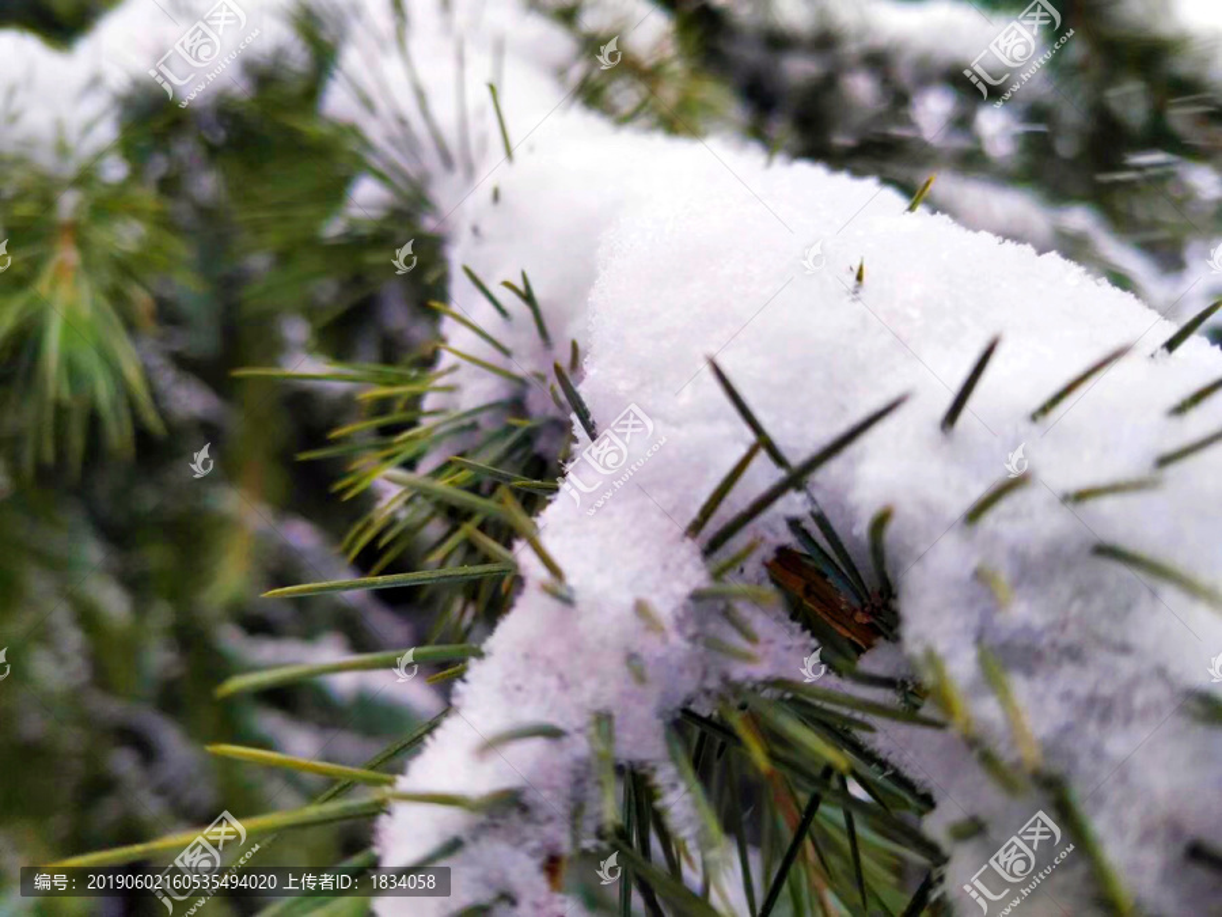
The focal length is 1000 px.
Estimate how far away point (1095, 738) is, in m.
0.06
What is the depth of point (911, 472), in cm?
6.7
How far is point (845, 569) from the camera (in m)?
0.07
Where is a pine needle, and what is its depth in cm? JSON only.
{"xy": [247, 823], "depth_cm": 6.8}
